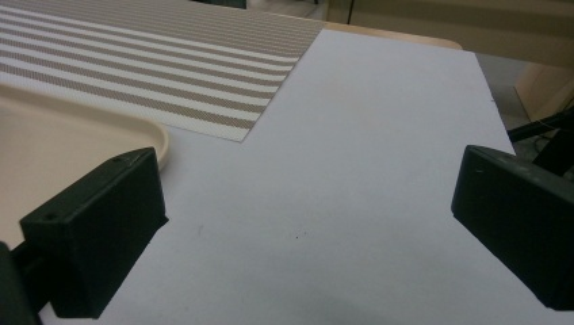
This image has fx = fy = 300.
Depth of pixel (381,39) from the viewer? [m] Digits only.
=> 0.373
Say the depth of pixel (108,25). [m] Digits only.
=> 0.366
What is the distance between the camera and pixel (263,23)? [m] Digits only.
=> 0.399
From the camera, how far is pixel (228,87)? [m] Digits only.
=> 0.264
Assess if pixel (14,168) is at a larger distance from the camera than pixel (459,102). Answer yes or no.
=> No.
